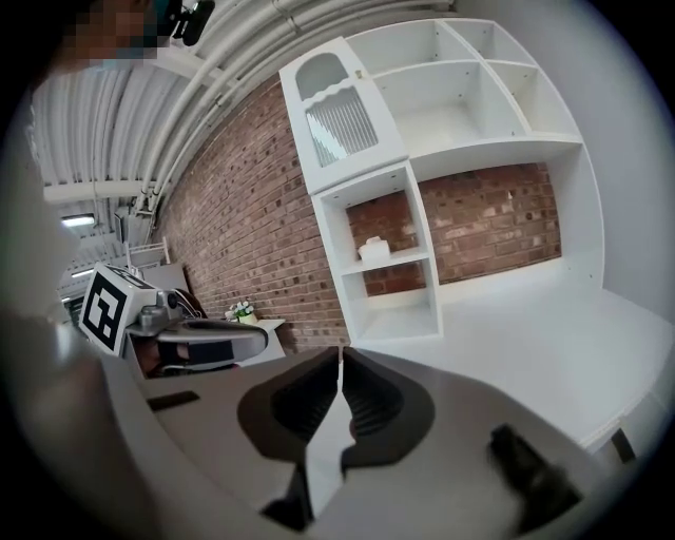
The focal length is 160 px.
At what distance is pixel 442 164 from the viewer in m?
0.401

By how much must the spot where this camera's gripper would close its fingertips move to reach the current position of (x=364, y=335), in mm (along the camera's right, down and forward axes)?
(85, 184, 429)

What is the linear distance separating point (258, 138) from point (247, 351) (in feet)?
4.261

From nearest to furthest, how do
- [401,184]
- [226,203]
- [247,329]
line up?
[247,329]
[401,184]
[226,203]

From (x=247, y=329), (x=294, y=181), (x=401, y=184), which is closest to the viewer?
(x=247, y=329)

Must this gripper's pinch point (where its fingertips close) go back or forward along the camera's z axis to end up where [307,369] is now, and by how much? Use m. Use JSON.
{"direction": "back", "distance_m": 0.032}

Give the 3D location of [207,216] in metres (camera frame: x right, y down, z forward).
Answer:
(-1.251, -0.483, 1.186)

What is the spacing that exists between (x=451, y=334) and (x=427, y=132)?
2.556ft

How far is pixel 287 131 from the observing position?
769mm

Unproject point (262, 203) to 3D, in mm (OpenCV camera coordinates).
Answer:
(-517, -425, 928)

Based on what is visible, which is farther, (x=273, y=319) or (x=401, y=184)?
(x=273, y=319)

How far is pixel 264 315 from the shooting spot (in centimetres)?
113.2

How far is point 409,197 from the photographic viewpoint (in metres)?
0.478

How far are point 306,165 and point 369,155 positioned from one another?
19.7 centimetres

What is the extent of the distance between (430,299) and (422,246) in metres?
0.199

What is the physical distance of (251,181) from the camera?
92.8cm

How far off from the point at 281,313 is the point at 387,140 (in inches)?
43.69

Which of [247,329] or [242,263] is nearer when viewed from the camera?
[247,329]

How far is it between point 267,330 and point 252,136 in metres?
1.335

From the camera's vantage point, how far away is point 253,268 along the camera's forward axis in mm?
1066

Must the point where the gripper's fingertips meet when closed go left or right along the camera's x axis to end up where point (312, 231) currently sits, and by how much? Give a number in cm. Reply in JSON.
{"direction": "left", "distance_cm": 15.2}

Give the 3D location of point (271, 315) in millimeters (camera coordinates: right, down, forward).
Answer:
(-521, 349, 1100)

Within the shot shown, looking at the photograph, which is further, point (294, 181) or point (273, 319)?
point (273, 319)

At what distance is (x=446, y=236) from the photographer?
0.630 meters

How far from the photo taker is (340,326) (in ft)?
2.989

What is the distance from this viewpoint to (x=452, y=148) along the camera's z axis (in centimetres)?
30.7

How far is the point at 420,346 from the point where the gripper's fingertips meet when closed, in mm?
419
